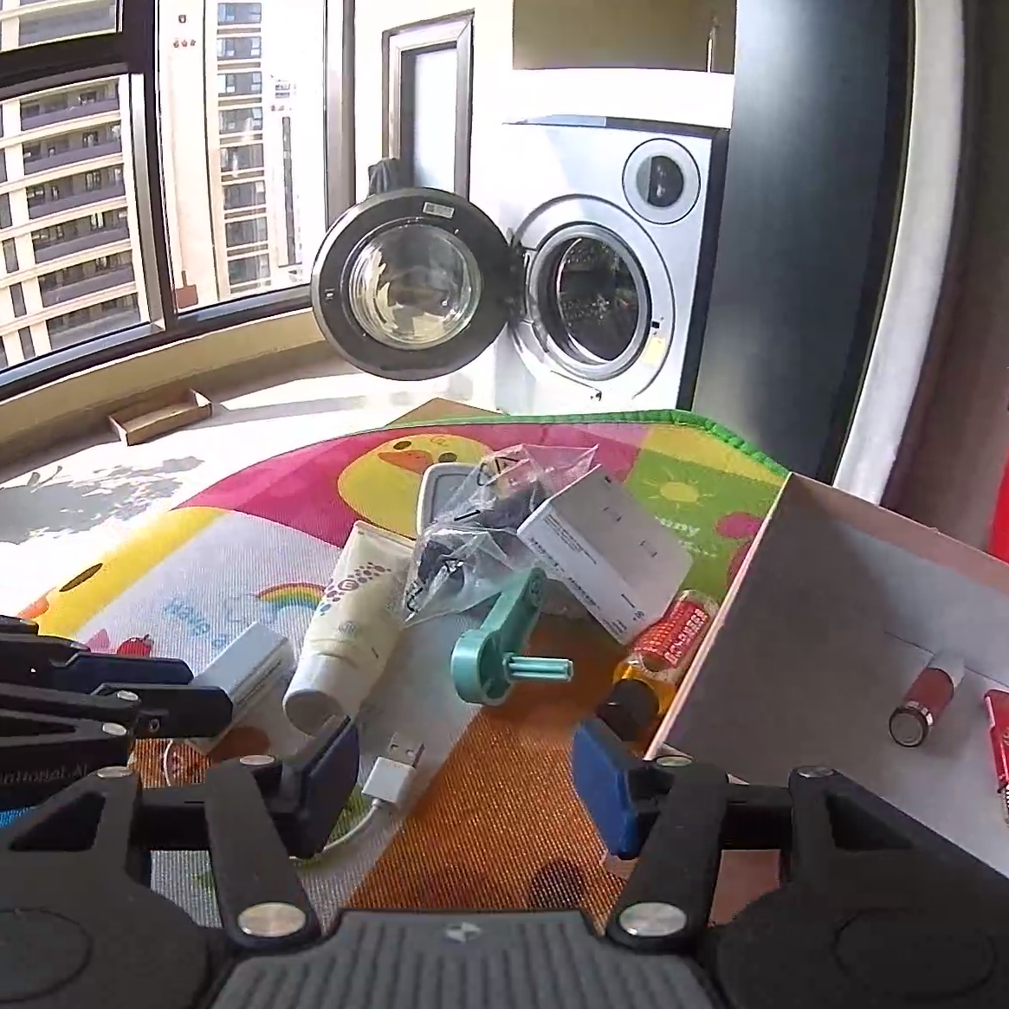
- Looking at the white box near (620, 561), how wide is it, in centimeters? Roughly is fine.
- around 7cm
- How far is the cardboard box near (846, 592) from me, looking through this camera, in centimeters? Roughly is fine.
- around 30cm
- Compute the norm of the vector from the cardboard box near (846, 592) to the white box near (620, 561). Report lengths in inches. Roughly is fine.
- around 5in
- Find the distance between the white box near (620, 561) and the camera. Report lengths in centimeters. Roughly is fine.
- around 28cm
